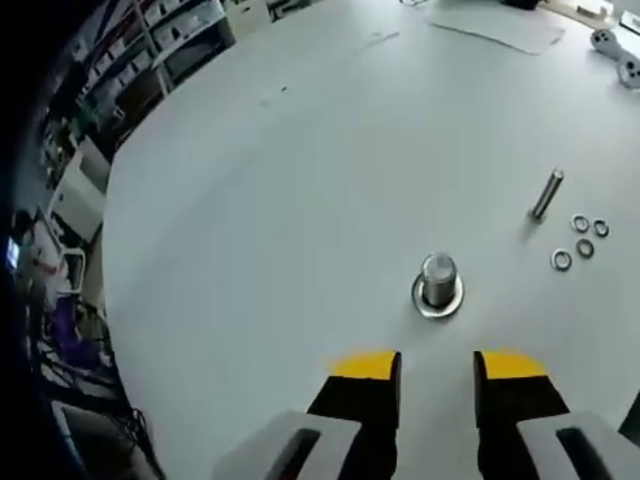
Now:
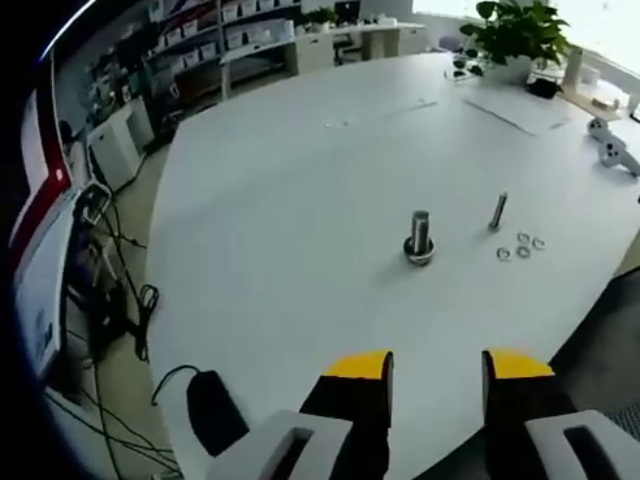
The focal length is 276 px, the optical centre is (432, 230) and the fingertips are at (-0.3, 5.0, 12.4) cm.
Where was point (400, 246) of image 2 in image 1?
[408, 294]
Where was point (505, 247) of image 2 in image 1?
[562, 248]
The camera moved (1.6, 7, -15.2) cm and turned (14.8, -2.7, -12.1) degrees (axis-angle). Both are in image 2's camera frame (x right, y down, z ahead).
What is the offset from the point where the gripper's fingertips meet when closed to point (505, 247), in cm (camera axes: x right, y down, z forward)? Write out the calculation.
Match in image 1: (562, 248)
Lens distortion: small
Without the rotation = (562, 248) rotated by (-14.8, 2.7, 12.1) degrees = (572, 355)
Parallax in y = 355 − 247 = 108 px
Pixels from centre = 355 − 230 = 125 px
Depth = (focal length × move down − pixels from centre × move ahead) / parallax = (276 × 7 − 125 × (-15.2)) / 108 = (1932 − (-1900)) / 108 = 3832 / 108 = 35.5 cm
Right of the camera ≈ 9.6 cm
Down from the camera ≈ 2.3 cm
Offset = (right, down, depth) − fingertips = (9.6, 2.3, 35.5) − (-0.3, 5.0, 12.4) = (9.9, -2.7, 23.1) cm
If I closed now, would that point be between the fingertips? no
